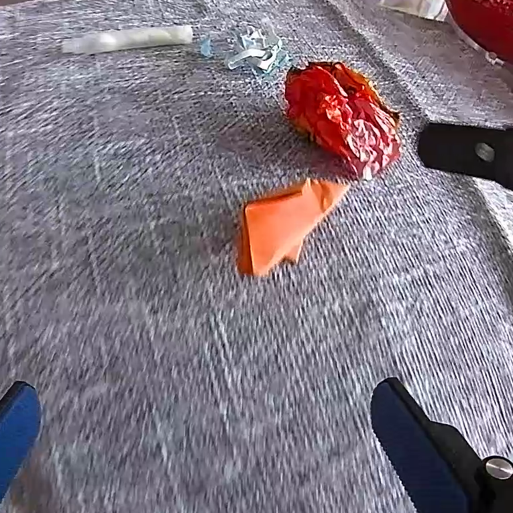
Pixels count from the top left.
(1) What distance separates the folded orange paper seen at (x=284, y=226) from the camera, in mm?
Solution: 162
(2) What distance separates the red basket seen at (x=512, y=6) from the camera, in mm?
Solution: 288
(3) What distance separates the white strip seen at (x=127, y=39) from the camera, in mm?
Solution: 228
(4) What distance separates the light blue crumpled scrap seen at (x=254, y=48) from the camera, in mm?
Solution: 228
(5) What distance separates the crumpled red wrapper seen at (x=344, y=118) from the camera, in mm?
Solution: 191
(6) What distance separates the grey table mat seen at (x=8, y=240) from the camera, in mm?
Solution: 161
